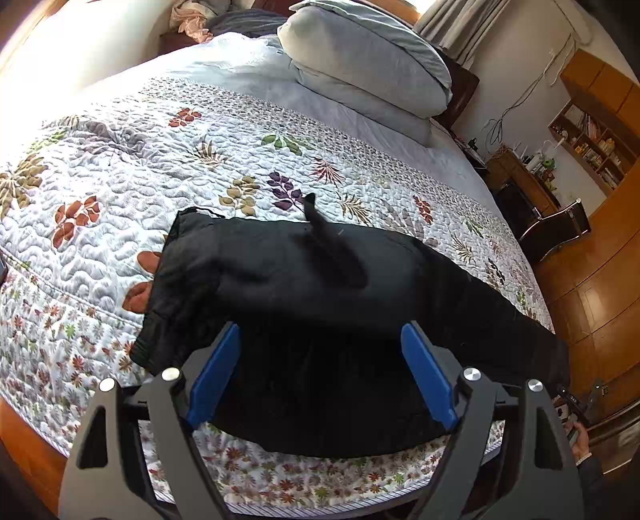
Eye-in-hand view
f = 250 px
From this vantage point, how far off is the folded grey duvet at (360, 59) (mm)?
approximately 599 millimetres

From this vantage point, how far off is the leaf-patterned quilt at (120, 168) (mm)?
approximately 236 millimetres

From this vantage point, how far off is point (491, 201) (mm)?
approximately 952 millimetres

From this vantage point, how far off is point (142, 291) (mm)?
approximately 184 millimetres

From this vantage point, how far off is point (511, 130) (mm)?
approximately 1635 millimetres

